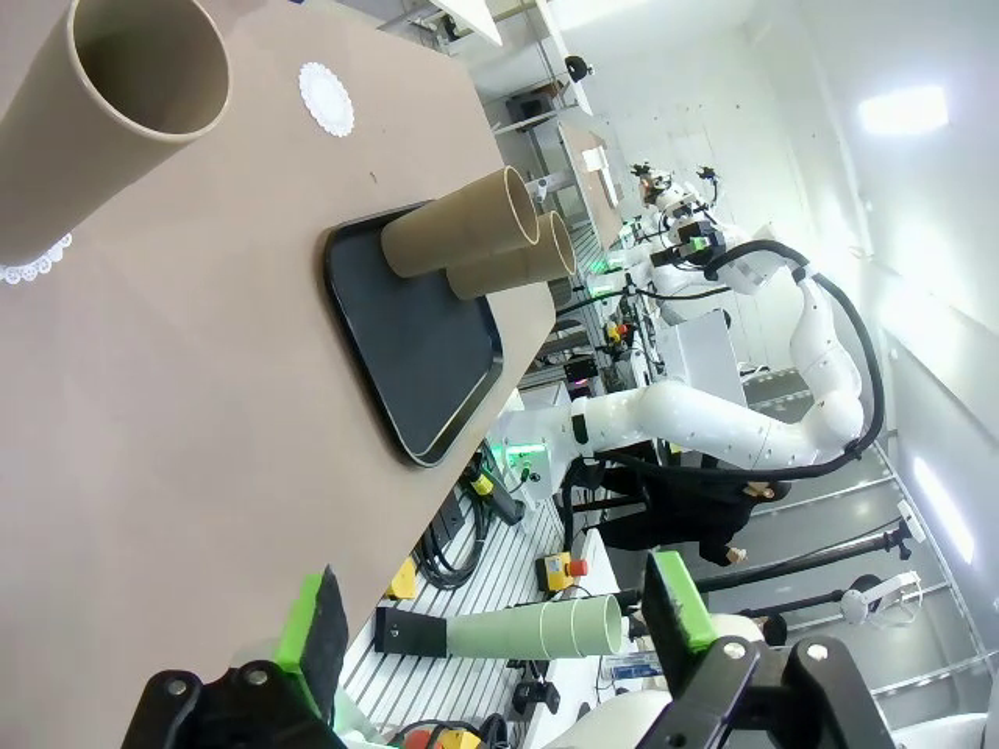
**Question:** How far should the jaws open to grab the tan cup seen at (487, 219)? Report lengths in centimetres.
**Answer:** 7.4 cm

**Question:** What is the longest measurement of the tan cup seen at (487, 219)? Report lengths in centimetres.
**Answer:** 17.0 cm

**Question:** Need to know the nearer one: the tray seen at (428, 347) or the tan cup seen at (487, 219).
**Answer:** the tan cup

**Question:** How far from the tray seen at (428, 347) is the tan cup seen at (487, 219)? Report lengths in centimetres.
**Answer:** 17.4 cm

